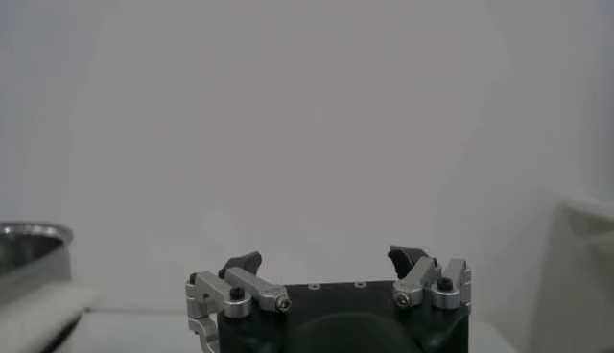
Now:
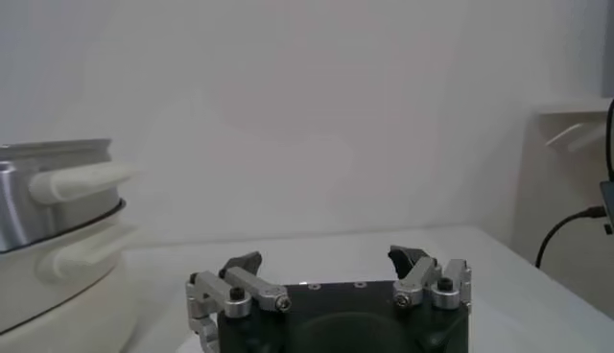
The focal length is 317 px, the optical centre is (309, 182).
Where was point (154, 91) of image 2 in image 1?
[143, 146]
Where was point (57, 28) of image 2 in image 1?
[43, 71]
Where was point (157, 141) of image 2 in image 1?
[142, 199]
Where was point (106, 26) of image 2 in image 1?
[97, 73]
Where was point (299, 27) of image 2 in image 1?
[308, 91]
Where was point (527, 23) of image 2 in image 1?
[559, 107]
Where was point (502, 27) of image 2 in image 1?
[531, 109]
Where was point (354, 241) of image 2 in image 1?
hidden
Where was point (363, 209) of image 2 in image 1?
hidden
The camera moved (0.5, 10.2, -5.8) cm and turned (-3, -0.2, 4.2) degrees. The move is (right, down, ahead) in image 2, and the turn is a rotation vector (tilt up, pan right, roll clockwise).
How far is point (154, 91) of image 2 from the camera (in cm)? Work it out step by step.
In image 1: (143, 146)
Lens distortion: small
With the camera's turn undone = (143, 146) rotated by (3, 0.2, -4.2) degrees = (141, 141)
Parallax in y = 141 - 91 = 50 px
Pixels from centre = 141 - 182 = -41 px
Depth = (focal length × move down - pixels from centre × move ahead) / parallax = (317 × 10.2 - (-41) × (-5.8)) / 50 = (3233.4 - 237.8) / 50 = 2995.6 / 50 = 59.9 cm
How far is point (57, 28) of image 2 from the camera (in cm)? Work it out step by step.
In image 1: (43, 71)
Lens distortion: small
With the camera's turn undone = (43, 71) rotated by (3, 0.2, -4.2) degrees = (32, 73)
Parallax in y = 73 - 28 = 45 px
Pixels from centre = 73 - 182 = -109 px
Depth = (focal length × move down - pixels from centre × move ahead) / parallax = (317 × 10.2 - (-109) × (-5.8)) / 45 = (3233.4 - 632.2) / 45 = 2601.2 / 45 = 57.8 cm
